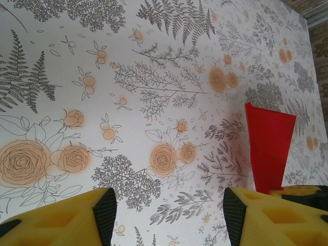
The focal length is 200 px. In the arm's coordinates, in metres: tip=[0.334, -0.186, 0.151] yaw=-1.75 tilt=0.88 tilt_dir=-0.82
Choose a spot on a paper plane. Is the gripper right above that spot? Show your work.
Paper plane: pixel (269, 146)
Going straight down, the gripper lands at: (90, 181)
Offset right in the image ≈ 0.243 m
Offset up in the image ≈ 0.041 m
Image right, in the arm's axes = (cos(yaw), sin(yaw)) = (cos(-1.75), sin(-1.75)) = (-0.178, -0.984)
Image up, in the arm's axes = (-sin(yaw), cos(yaw)) = (0.984, -0.178)
Move = offset right × image right + offset up × image up = 0.243 × (-0.178, -0.984) + 0.041 × (0.984, -0.178) = (-0.003, -0.246) m
Target = tip + move = (0.334, -0.186) + (-0.003, -0.246) = (0.331, -0.432) m
Length of the move = √((-0.003)² + (-0.246)²) = 0.246 m
Lined up (within 0.02 m)? 0.246 ≥ 0.02, so no
